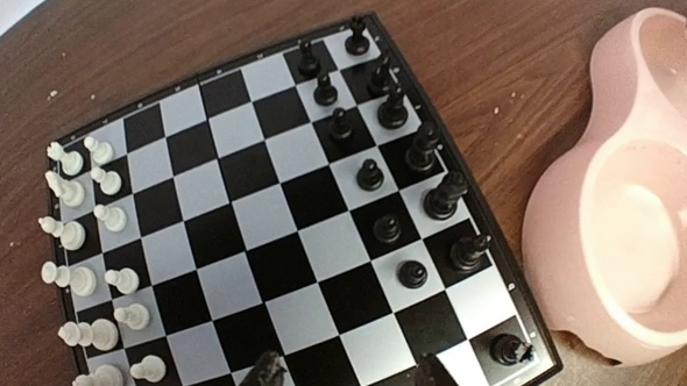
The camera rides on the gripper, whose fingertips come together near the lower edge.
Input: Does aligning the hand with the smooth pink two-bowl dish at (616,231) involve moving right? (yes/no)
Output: Yes
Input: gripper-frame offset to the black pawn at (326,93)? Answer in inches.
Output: left 0.6, then up 1.1, then forward 7.2
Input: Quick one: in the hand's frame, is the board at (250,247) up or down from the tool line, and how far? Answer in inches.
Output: down 1.7
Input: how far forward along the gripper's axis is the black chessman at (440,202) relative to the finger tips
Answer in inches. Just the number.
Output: 4.6
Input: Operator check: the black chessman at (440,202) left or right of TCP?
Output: right
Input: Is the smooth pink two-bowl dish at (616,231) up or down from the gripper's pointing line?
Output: down
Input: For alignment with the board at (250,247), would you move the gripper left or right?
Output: left
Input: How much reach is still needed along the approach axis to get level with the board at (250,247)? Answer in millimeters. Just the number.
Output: 115
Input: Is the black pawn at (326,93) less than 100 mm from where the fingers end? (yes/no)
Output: No
